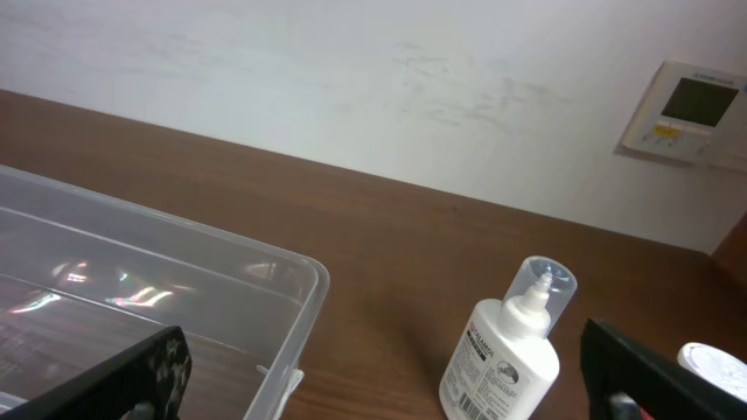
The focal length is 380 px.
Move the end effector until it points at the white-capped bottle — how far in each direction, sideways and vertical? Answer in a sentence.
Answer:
To aim the arm at the white-capped bottle, jog it 0.078 metres right and 0.103 metres down.
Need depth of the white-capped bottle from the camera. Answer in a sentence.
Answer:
The z-distance from the camera to the white-capped bottle is 0.219 metres.
